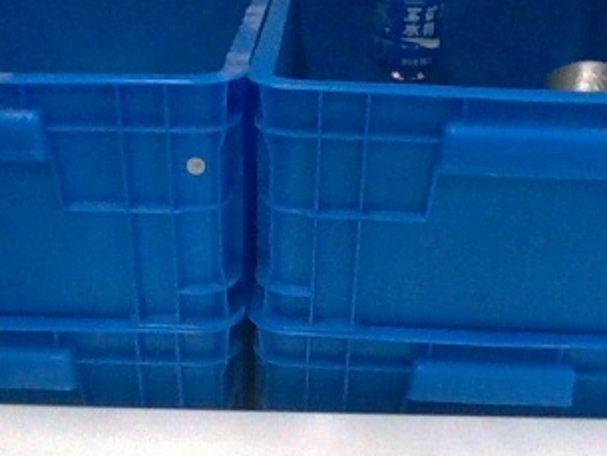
- How far away from the viewer does the spot at (387,375) sit? No need to be exact.
- approx. 52 centimeters
- What is the distance between the camera and the spot at (377,433)? No need to be exact.
- approx. 50 centimeters
- Give me the direct distance from the spot at (377,433) to the spot at (387,375). No need to be exact.
- approx. 4 centimeters
- For this image, determine the depth of the spot at (14,156). No need to be exact.
- approx. 44 centimeters
- Measure how much further back the spot at (526,405) is relative to the spot at (160,138). No need to be exact.
- approx. 7 centimeters
- What's the depth to the spot at (403,365)? No need to be exact.
- approx. 52 centimeters
- distance camera the spot at (265,395)
No need to be exact.
- approx. 54 centimeters
